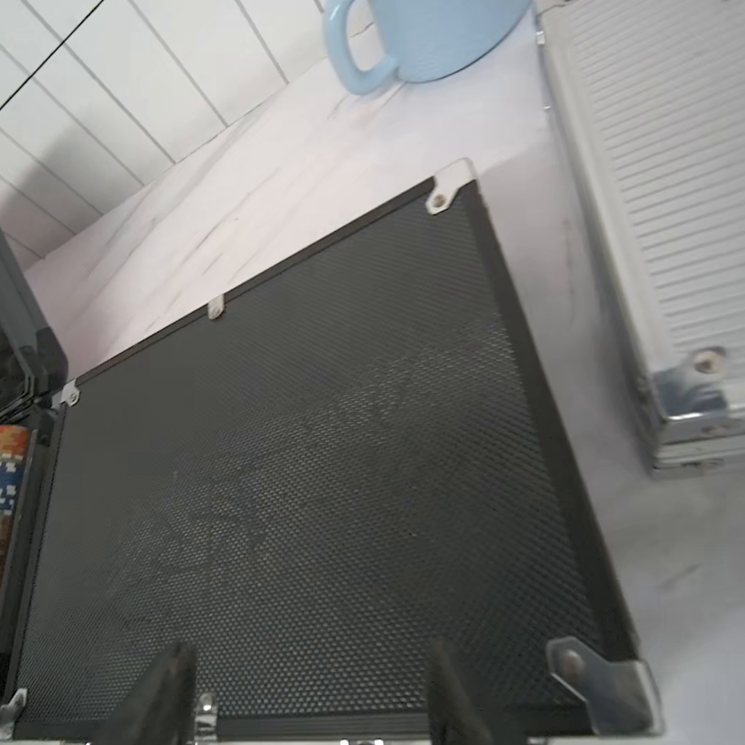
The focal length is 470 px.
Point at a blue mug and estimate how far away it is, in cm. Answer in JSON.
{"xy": [440, 25], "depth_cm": 29.9}
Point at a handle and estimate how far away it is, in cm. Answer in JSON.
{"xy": [361, 83], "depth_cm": 33.3}
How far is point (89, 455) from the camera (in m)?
0.293
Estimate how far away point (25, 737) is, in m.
0.237
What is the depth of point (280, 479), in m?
0.203
